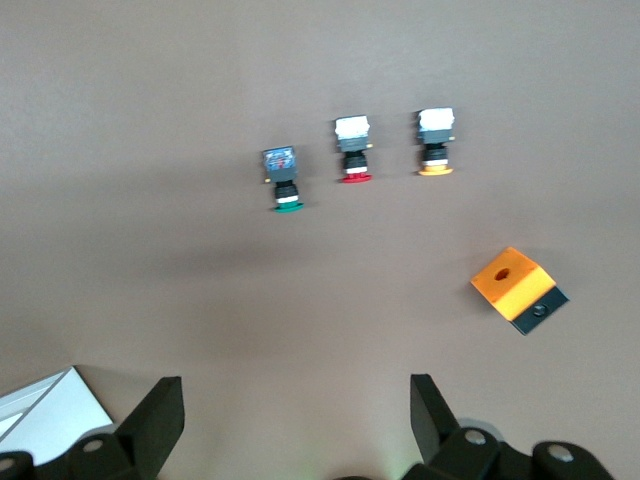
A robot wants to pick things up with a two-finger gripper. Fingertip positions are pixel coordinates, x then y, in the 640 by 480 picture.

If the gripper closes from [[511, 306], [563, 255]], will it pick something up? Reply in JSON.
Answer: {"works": false, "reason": "finger_hits_object"}

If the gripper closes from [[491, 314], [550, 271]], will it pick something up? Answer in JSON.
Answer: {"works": true}

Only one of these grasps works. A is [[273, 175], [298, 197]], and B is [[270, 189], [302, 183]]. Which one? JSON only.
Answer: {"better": "B", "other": "too_narrow"}

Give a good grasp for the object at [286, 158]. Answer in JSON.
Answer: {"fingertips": [[259, 181], [306, 174]]}

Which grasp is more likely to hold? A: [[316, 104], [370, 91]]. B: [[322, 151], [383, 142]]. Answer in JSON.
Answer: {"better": "B", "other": "misses"}

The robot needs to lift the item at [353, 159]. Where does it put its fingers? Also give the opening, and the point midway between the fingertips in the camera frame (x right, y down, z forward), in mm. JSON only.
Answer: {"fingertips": [[330, 151], [377, 145]], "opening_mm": 57, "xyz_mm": [38, -113, 469]}

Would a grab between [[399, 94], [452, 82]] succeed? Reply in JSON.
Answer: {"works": false, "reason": "misses"}

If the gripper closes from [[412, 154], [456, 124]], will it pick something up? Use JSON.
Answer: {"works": true}

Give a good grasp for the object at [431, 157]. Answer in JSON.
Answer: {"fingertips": [[408, 143], [456, 138]]}

